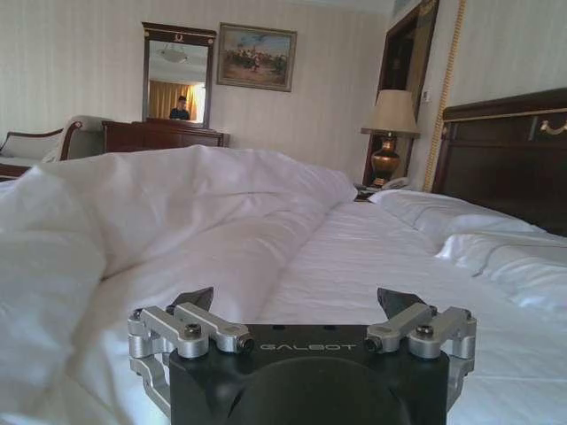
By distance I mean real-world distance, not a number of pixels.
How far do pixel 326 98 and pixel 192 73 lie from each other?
1.40 m

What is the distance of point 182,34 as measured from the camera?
3407 millimetres

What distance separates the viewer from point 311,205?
3.506ft

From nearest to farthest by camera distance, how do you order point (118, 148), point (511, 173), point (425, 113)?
1. point (511, 173)
2. point (425, 113)
3. point (118, 148)

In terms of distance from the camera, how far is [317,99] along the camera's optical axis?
365.2 cm

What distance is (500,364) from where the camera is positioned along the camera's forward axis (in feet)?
1.80

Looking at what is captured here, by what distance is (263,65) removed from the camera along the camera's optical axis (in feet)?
11.66

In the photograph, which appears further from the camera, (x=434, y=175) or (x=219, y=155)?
(x=434, y=175)

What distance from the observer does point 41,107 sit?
141.30 inches

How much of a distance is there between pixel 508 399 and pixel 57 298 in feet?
1.86

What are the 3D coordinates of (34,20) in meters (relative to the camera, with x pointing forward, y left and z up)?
(3.415, 2.416, 1.933)

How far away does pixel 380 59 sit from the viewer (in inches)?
140.78

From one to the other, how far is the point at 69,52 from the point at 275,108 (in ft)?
7.09

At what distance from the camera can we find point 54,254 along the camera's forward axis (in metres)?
0.34

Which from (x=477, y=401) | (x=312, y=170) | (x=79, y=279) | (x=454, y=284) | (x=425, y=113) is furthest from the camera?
(x=425, y=113)

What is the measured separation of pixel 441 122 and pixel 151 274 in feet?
7.17

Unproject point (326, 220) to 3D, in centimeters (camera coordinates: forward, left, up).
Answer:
(145.7, -19.8, -2.3)

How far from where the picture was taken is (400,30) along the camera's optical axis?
3.17 metres

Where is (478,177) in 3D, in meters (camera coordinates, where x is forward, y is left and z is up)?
(1.727, -1.000, 0.191)

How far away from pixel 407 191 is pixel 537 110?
66.3cm

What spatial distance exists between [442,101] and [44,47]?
376.0 cm

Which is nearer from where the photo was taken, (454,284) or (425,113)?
(454,284)
